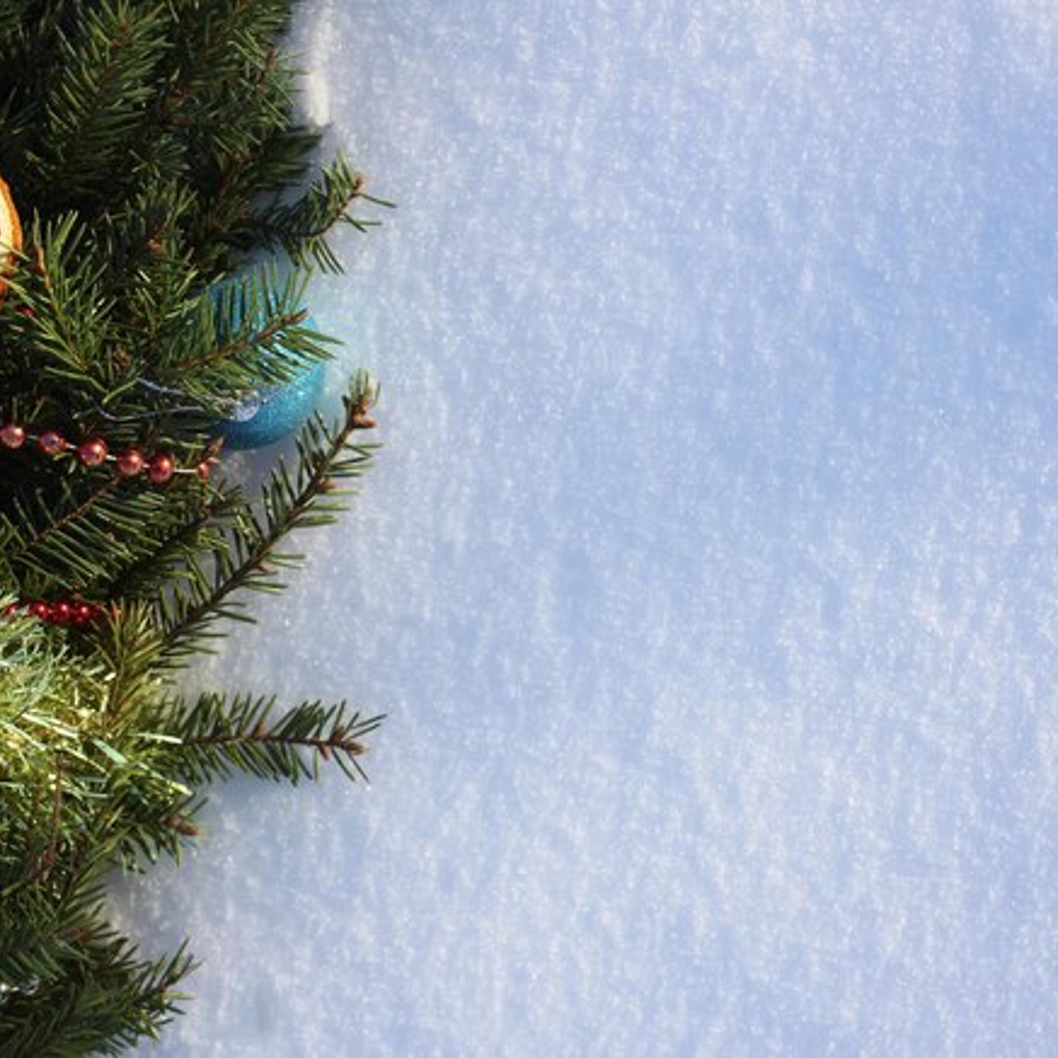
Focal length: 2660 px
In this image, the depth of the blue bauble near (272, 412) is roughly 77.1 cm.
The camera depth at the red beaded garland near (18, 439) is 72.3 cm.
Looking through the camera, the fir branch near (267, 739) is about 77.1 cm away.
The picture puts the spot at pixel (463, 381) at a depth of 78.8 cm.
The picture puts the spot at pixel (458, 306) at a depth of 78.9 cm.
